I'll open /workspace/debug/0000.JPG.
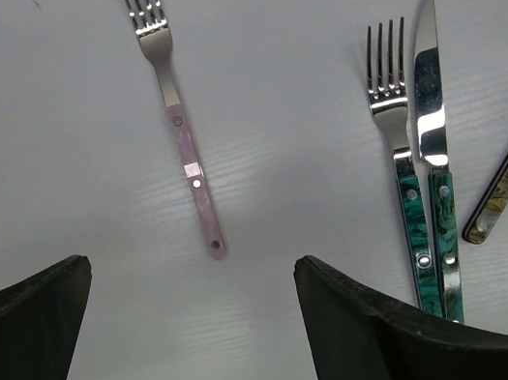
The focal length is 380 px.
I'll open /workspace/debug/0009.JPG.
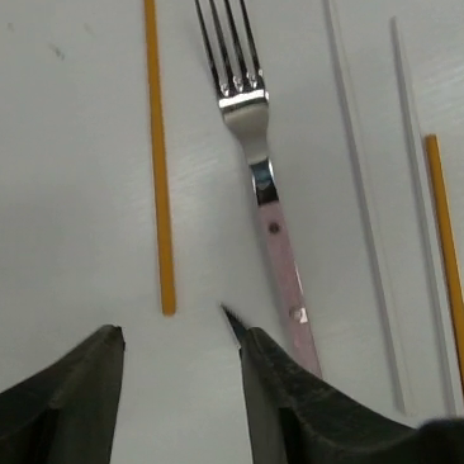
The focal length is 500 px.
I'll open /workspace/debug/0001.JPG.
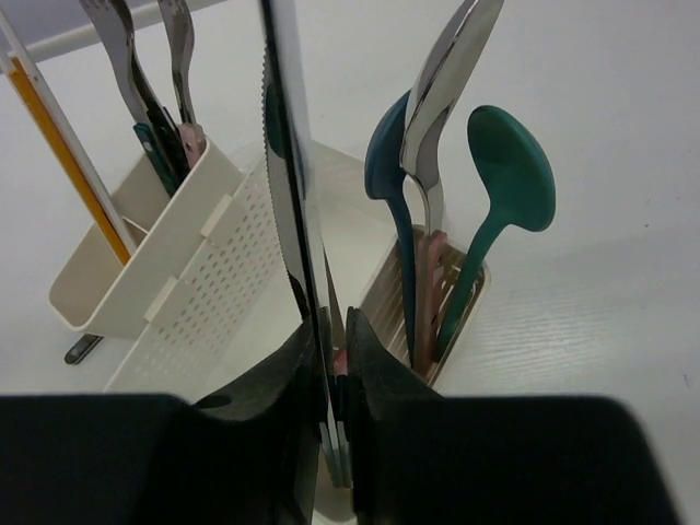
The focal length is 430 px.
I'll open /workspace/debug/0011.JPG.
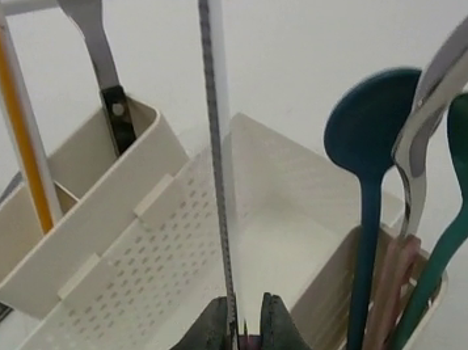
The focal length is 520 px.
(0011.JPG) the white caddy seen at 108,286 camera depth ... 0.30 m
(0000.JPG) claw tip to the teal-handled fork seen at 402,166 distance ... 0.18 m
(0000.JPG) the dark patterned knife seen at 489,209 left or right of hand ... right
